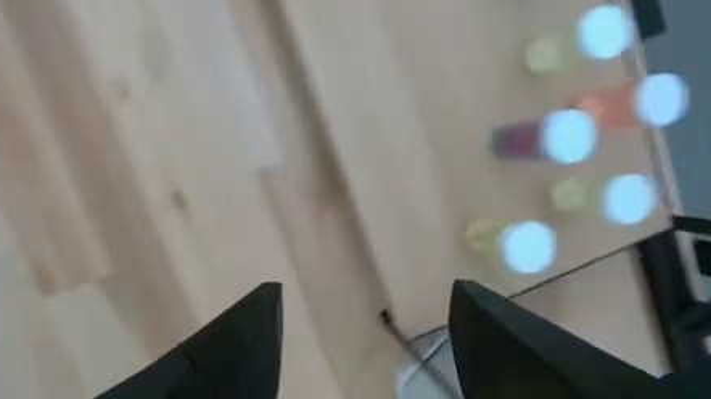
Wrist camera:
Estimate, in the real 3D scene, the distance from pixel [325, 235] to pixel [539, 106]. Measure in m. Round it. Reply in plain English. A straight line from pixel [325, 235] to pixel [539, 106] would be 0.16 m long.
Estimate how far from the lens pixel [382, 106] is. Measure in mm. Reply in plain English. Seen from the camera, pixel [382, 106] lies at a depth of 309 mm.
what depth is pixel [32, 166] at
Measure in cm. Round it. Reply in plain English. The depth of pixel [32, 166] is 31 cm.
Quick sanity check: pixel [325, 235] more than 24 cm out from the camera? yes
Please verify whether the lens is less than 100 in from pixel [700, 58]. yes
